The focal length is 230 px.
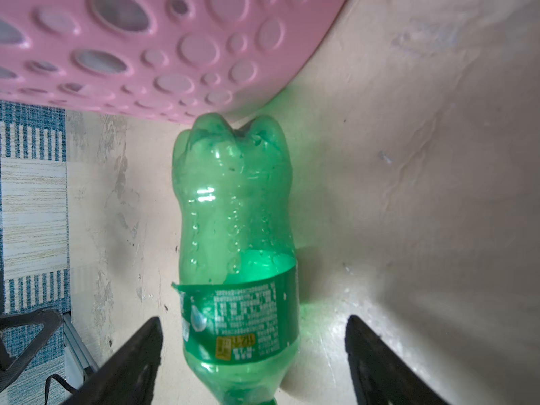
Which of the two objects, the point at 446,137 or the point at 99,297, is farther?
the point at 99,297

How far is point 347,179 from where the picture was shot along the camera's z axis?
0.392 feet

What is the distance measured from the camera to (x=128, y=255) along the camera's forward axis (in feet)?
0.94

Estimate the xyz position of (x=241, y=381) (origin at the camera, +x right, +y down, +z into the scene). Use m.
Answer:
(-0.013, 0.072, 0.098)

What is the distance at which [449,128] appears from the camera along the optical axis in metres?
0.10

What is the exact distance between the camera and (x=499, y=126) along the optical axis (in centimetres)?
8.8

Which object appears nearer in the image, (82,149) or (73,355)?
(82,149)

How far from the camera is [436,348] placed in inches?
3.97

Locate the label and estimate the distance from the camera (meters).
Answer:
(241, 322), 0.093 meters

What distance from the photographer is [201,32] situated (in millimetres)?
77

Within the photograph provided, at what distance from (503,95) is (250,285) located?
0.11 meters

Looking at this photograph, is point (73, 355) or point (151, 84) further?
point (73, 355)

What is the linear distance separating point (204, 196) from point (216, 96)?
49 mm

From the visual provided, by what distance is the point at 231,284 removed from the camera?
0.09 metres

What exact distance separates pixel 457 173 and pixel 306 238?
72mm

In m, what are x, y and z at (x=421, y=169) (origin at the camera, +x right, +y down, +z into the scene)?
(0.063, -0.013, 0.101)

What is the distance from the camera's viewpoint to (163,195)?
229 mm

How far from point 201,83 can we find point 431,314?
0.443 feet
